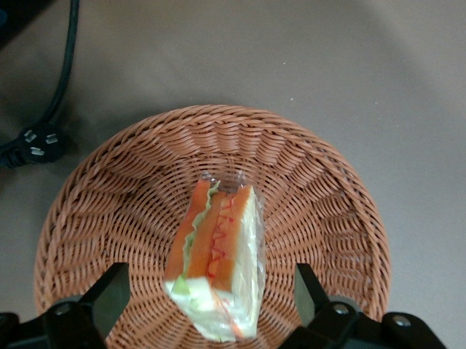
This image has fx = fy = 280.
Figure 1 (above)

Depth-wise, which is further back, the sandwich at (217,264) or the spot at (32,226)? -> For the sandwich at (217,264) versus the spot at (32,226), the deeper object is the spot at (32,226).
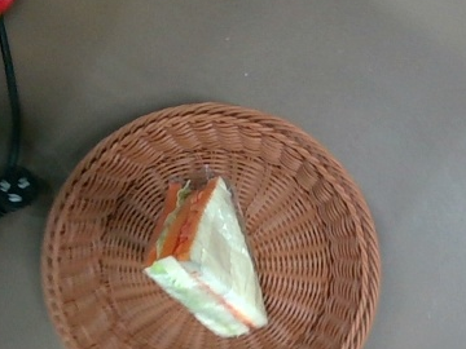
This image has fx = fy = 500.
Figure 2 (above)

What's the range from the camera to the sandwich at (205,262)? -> From the viewpoint of this photo, the sandwich at (205,262) is 14.2 inches away.
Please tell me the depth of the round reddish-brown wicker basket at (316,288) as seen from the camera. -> From the viewpoint of this photo, the round reddish-brown wicker basket at (316,288) is 18.3 inches away.
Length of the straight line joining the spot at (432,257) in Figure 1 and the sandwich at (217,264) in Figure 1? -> The Euclidean distance from the spot at (432,257) in Figure 1 to the sandwich at (217,264) in Figure 1 measures 10.5 inches.
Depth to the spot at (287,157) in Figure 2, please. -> The camera is separated from the spot at (287,157) in Figure 2 by 17.3 inches.
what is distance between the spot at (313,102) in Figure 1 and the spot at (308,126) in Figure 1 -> The 3D distance between the spot at (313,102) in Figure 1 and the spot at (308,126) in Figure 1 comes to 1.0 inches.
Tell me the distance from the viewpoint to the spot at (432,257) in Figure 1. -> The spot at (432,257) in Figure 1 appears at a camera distance of 11.9 inches.
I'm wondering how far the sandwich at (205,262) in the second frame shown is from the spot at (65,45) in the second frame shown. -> The Euclidean distance from the spot at (65,45) in the second frame shown to the sandwich at (205,262) in the second frame shown measures 10.1 inches.
